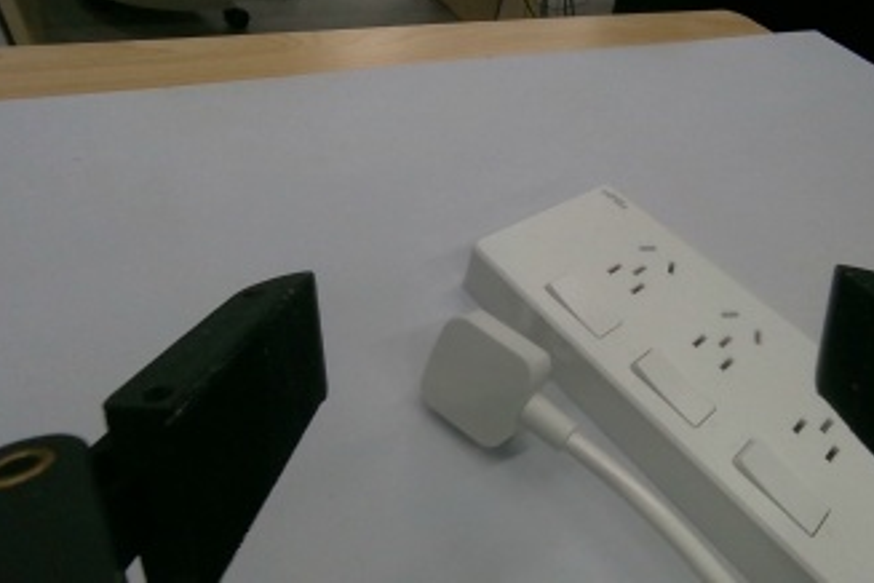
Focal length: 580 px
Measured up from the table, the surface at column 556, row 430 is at 2 centimetres.
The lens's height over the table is 18 centimetres.
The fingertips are 10 centimetres off the table.
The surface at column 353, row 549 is 0 centimetres above the table.
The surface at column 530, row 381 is 3 centimetres above the table.
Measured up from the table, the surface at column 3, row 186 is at 0 centimetres.
